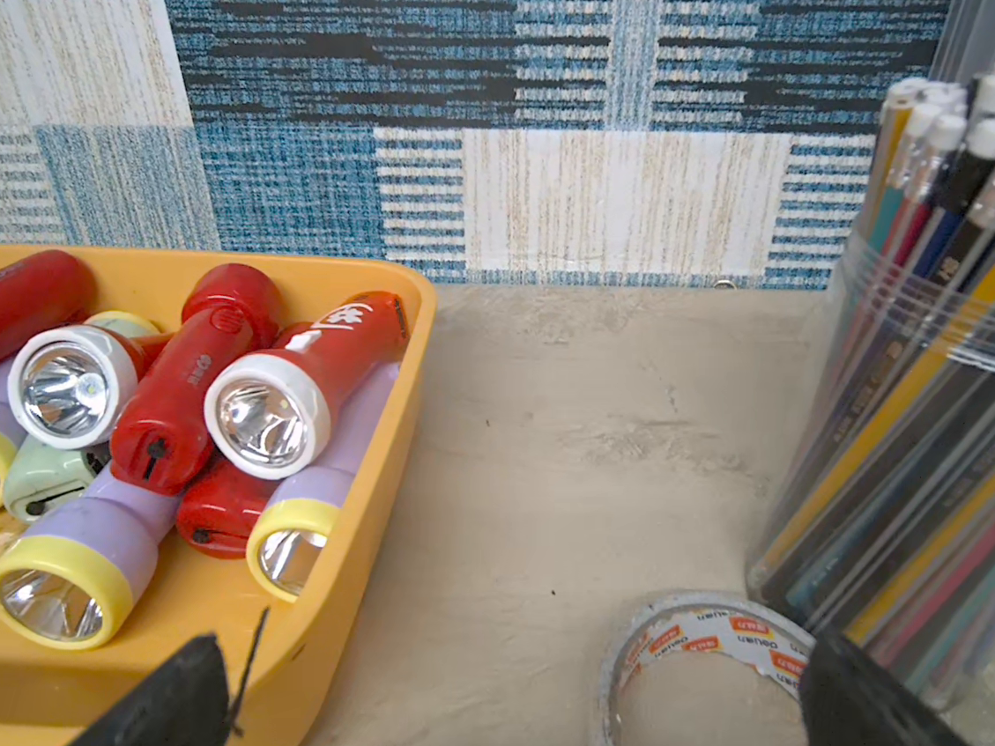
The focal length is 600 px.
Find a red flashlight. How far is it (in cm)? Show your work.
Position in the image: (231, 313)
Opposite edges: (139, 486), (256, 269)
Span in pixels = sqrt((256 - 139)^2 + (486 - 269)^2) = 247 px
Physical span: about 12.0 cm
Distance from the camera = focal length * physical span / span in pixels = 600 * 12.0 / 247 = 29.1 cm
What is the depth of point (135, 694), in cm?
8.0
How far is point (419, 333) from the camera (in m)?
0.277
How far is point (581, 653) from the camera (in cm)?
22.9
